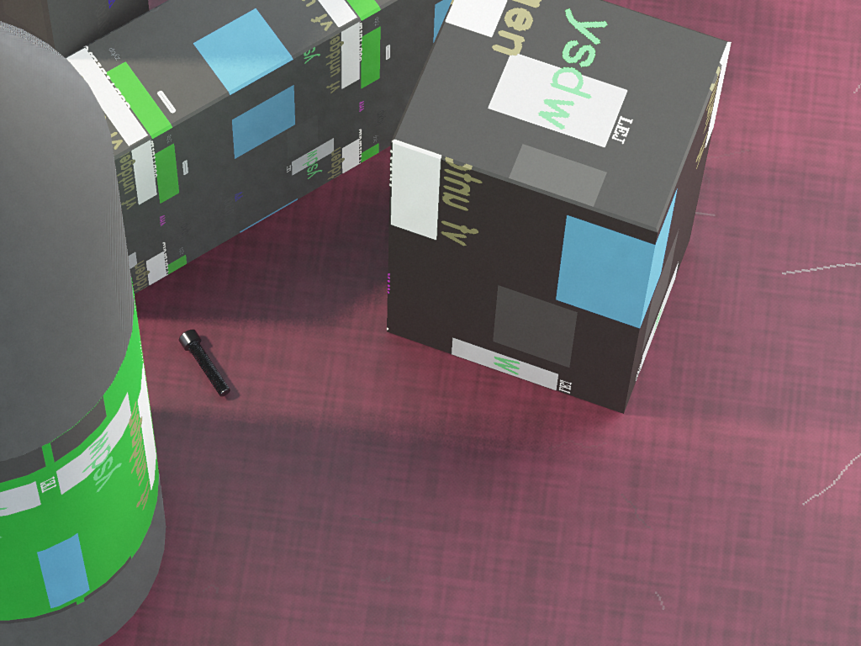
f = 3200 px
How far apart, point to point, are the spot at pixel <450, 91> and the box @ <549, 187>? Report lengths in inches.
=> 1.6
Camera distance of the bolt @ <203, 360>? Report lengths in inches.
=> 39.1
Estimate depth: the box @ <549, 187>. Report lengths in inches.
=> 34.9
